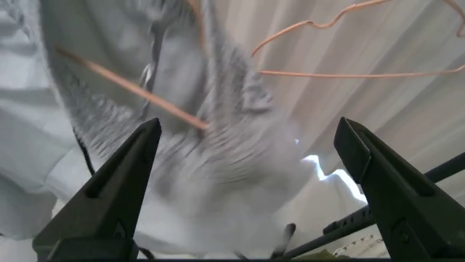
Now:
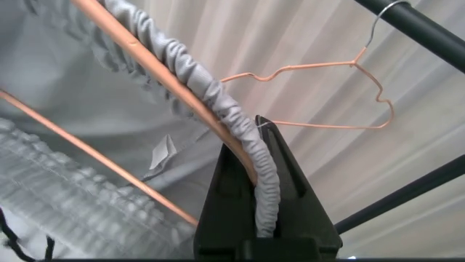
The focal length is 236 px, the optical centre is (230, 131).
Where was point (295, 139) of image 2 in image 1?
[349, 100]
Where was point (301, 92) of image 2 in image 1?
[353, 45]
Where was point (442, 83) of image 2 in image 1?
out of view
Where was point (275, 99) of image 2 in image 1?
[322, 57]
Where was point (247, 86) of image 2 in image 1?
[290, 47]
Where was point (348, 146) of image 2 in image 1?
[413, 99]
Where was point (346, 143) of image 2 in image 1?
[410, 96]
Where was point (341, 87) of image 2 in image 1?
[403, 31]
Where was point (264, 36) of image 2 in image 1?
out of view
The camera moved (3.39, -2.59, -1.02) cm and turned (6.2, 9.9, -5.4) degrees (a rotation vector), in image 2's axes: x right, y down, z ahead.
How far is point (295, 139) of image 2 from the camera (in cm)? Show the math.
Same point in image 1: (349, 100)
Lens distortion: small
Corrected for the turn = (349, 100) rotated by (-6.2, -9.9, 5.4) degrees = (302, 136)
Disparity in x = 302 - 295 = 7 px, too small to triangulate
Depth by eye ≈ 114.0 cm
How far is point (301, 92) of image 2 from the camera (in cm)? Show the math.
Same point in image 1: (353, 45)
Lens distortion: small
Corrected for the turn = (353, 45) rotated by (-6.2, -9.9, 5.4) degrees = (308, 87)
Disparity in x = 308 - 301 = 7 px, too small to triangulate
Depth by eye ≈ 104.3 cm
